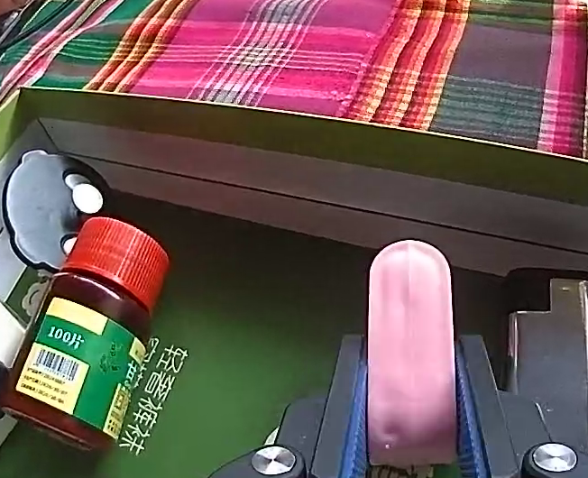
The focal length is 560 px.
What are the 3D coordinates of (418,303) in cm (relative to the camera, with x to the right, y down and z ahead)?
(2.6, 1.4, 11.4)

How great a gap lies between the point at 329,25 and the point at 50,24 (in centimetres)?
18.5

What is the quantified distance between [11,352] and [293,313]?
3.13 inches

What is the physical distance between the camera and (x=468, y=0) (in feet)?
0.711

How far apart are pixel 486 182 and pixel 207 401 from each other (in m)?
0.089

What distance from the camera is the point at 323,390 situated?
0.436 feet

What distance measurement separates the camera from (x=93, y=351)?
0.405 ft

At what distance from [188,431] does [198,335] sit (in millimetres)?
27

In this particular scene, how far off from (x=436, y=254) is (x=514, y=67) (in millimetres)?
109

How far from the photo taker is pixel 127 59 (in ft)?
0.809

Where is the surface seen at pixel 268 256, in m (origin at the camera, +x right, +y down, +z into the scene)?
(-0.007, 0.005, 0.160)

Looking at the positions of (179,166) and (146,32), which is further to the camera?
(146,32)

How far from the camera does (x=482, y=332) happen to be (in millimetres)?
131

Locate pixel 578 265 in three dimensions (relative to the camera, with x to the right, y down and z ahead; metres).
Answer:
(0.073, 0.008, 0.131)

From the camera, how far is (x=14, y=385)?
0.117 metres

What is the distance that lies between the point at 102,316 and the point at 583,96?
0.556 ft

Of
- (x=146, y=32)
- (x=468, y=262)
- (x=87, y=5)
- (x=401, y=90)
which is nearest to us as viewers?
(x=468, y=262)

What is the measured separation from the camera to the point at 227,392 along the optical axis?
138 mm

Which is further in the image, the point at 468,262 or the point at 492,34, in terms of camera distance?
the point at 492,34

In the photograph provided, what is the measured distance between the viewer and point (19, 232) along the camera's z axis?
148mm

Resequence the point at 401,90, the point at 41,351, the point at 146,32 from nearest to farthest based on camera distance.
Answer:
the point at 41,351, the point at 401,90, the point at 146,32

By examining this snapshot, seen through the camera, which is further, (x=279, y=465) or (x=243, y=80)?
(x=243, y=80)

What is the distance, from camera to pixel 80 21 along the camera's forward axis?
0.947 ft
